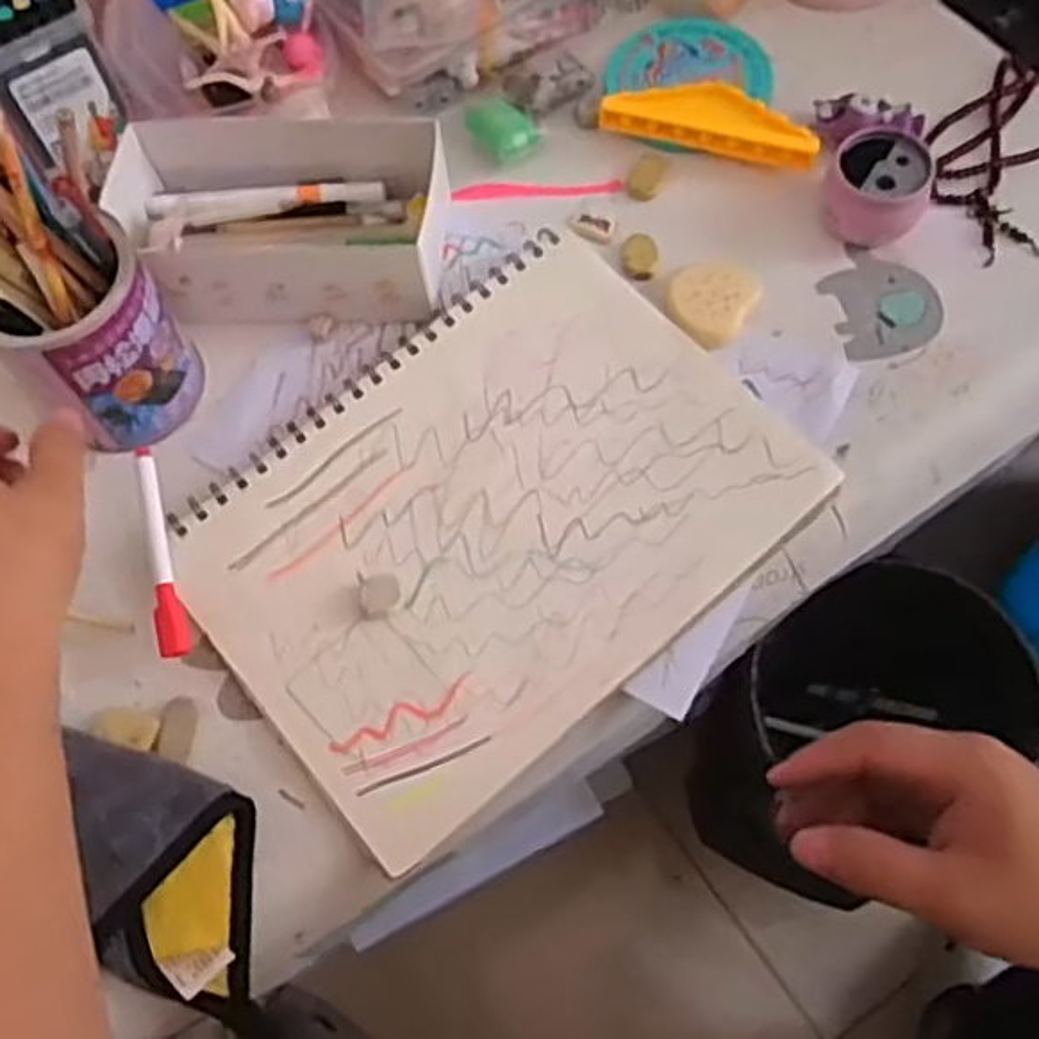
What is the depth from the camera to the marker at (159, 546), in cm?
49.3
